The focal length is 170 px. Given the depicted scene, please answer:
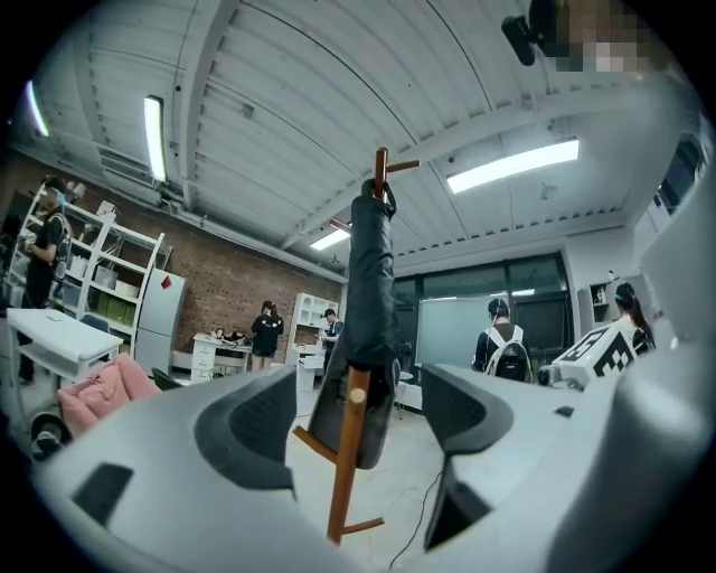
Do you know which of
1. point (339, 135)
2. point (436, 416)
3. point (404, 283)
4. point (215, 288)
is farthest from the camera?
point (404, 283)

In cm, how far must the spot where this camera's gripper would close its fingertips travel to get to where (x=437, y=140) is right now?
168.3

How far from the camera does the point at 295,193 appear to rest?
1938 mm

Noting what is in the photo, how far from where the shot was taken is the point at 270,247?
112.22 inches

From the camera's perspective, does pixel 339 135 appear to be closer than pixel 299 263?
Yes

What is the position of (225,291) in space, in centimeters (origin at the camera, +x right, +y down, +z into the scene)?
(-224.2, 9.5, 245.0)

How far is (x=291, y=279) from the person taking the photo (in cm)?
332.6

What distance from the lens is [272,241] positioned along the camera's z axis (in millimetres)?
3071

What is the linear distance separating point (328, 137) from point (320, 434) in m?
1.887

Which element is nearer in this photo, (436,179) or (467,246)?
(436,179)

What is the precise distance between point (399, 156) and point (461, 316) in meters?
2.599

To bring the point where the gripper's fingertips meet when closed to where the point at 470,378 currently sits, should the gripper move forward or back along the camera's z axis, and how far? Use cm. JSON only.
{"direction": "back", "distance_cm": 5.1}

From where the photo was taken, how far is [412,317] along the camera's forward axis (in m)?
3.250

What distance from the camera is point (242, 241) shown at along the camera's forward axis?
253.2cm

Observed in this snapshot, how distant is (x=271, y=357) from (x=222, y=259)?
1.870m

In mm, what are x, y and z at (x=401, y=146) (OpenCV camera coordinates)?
(397, -1267, 1243)

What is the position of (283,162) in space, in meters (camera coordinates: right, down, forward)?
(-0.789, -1.325, 1.492)

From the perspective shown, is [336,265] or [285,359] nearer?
[285,359]

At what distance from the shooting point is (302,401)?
2.248m

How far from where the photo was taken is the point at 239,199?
2027mm

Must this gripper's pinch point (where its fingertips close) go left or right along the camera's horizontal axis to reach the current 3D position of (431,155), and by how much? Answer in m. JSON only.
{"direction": "right", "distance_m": 0.605}

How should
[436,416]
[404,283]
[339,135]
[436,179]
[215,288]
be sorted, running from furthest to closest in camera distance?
1. [404,283]
2. [215,288]
3. [436,179]
4. [339,135]
5. [436,416]

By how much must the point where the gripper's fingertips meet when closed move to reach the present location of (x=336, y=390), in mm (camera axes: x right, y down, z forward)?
(-46, 135, 166)

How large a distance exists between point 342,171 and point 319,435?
201.8 cm

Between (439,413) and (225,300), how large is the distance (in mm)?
3285

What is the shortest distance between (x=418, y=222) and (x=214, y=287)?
3.398 meters

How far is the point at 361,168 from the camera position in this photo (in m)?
1.542
